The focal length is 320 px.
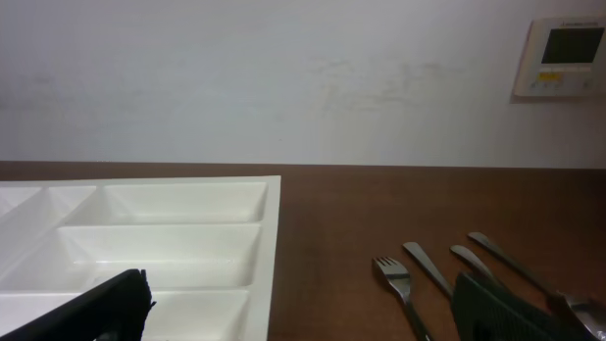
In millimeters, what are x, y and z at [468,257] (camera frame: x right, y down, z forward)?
(199, 105, 386)

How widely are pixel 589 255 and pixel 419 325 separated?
26.5cm

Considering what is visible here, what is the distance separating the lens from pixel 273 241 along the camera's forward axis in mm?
338

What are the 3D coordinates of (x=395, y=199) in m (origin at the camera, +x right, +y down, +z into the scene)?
(0.149, 0.047, 0.516)

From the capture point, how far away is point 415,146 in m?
0.634

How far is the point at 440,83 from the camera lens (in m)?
0.588

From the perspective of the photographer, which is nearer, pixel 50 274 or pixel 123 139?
pixel 50 274

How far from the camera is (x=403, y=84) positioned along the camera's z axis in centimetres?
58.9

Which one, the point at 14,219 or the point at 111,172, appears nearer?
the point at 14,219

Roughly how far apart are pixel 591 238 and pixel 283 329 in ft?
1.389

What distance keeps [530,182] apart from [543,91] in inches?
6.72

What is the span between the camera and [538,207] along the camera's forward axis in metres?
0.496

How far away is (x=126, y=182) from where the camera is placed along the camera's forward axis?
459 millimetres

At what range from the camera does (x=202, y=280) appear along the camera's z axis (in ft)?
1.147

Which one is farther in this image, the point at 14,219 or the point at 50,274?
the point at 14,219

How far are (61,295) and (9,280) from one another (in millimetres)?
97

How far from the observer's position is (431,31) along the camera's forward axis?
55.3 centimetres

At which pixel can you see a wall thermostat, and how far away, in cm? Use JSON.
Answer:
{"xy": [560, 55], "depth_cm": 55.8}
